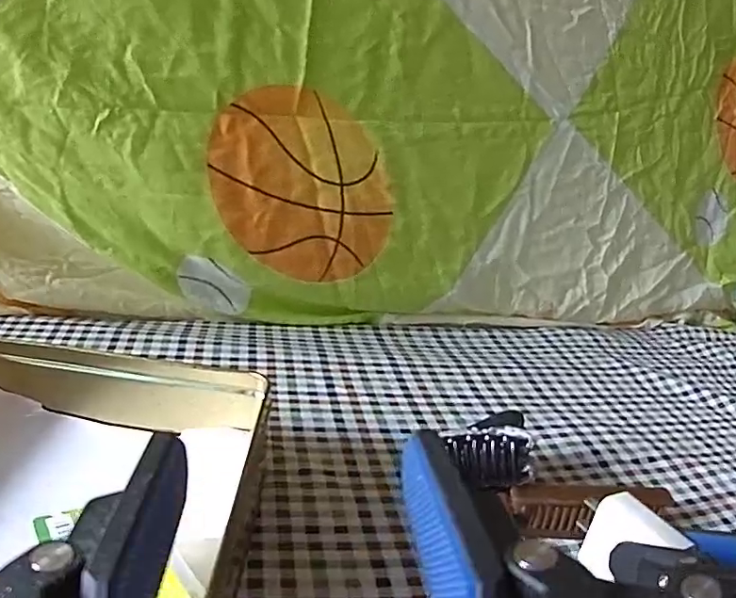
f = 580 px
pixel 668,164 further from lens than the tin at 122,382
yes
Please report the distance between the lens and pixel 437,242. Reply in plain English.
Its depth is about 49.8cm.
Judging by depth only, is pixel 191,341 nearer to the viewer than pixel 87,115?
no
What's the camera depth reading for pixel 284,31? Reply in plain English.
Approximately 40.4cm.
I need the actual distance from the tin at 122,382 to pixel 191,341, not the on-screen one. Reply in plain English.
Close to 14.6cm.
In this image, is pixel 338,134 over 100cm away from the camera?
no
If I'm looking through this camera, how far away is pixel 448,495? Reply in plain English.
It's 9.6cm away.
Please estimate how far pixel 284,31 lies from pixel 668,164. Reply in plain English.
It comes to 41.9cm.
